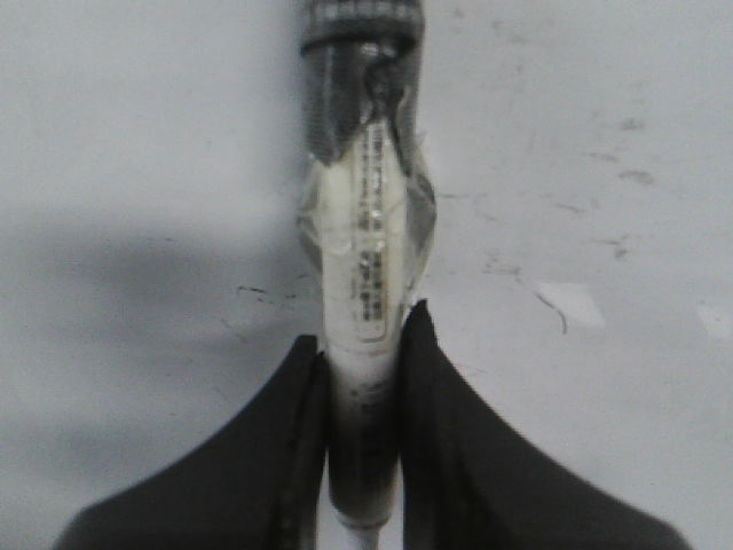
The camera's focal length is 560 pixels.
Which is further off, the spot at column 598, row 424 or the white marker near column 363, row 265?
the spot at column 598, row 424

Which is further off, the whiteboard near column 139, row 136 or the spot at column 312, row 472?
the whiteboard near column 139, row 136

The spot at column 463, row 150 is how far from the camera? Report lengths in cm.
11.5 centimetres

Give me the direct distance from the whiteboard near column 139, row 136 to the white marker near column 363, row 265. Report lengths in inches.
2.4 inches

